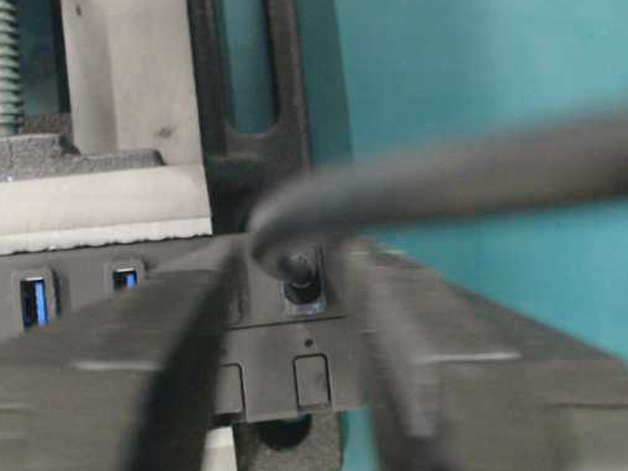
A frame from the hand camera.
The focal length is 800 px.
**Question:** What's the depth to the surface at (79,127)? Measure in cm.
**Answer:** Roughly 21.3 cm from the viewpoint.

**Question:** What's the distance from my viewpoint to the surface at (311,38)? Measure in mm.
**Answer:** Around 251 mm.

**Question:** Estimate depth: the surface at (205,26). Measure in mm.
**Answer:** Approximately 234 mm.

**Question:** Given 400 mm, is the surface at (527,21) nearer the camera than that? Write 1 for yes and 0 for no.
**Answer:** 1

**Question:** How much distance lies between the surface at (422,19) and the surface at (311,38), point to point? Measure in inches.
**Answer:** It's about 1.4 in.

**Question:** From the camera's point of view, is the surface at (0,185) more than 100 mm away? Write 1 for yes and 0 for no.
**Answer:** 1

